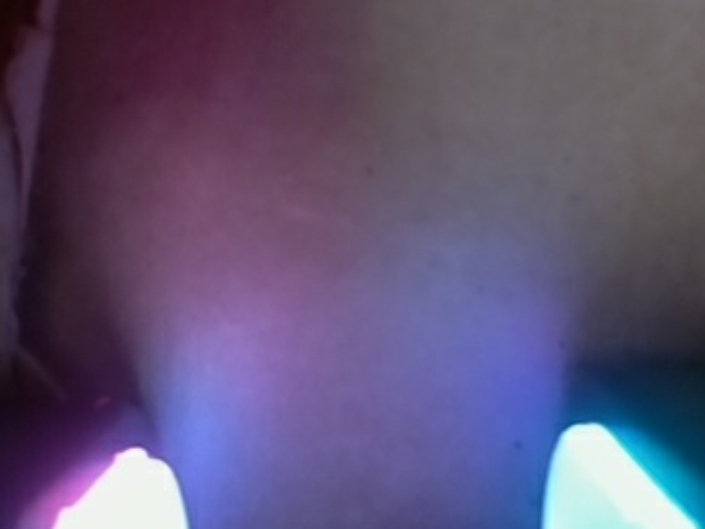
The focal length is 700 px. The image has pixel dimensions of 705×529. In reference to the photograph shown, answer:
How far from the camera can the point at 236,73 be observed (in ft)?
0.18

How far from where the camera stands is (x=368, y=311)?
6.2 cm

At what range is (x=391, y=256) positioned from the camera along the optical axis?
6.0cm

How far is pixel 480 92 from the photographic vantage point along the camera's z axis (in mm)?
56

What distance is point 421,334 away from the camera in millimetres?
63

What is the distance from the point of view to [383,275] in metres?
0.06

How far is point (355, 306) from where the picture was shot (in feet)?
0.20

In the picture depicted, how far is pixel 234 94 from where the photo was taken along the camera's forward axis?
55 mm
